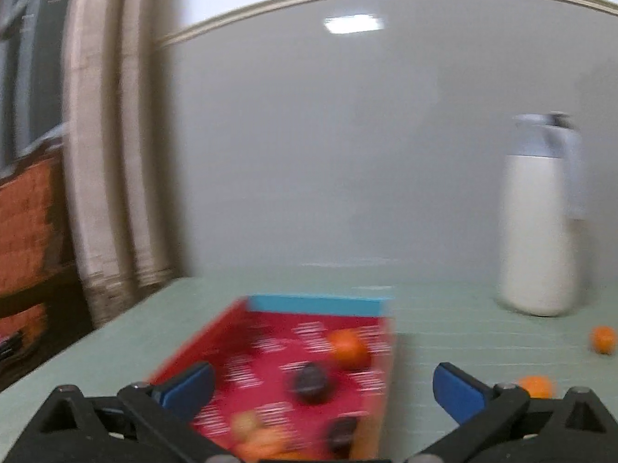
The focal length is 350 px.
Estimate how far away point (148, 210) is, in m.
0.61
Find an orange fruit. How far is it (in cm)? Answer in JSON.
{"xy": [604, 338], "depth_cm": 28.6}
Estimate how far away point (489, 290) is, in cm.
49.8
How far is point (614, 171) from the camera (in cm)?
41.7
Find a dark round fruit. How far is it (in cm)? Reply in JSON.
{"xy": [312, 386], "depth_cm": 27.7}
